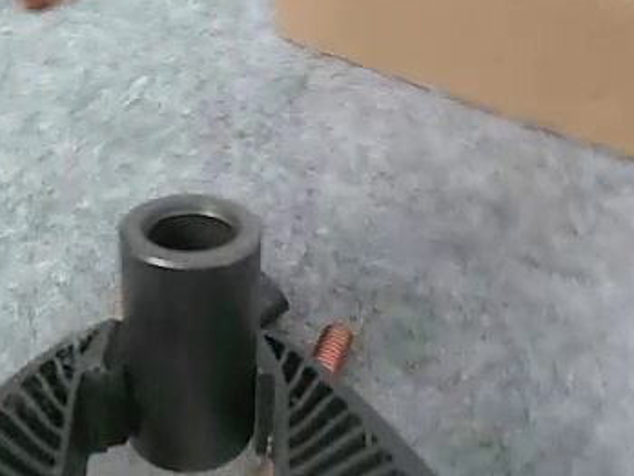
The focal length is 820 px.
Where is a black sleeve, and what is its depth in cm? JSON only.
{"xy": [190, 296], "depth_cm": 11.3}
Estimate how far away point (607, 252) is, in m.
0.26
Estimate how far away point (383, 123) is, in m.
0.30
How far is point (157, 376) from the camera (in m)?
0.12
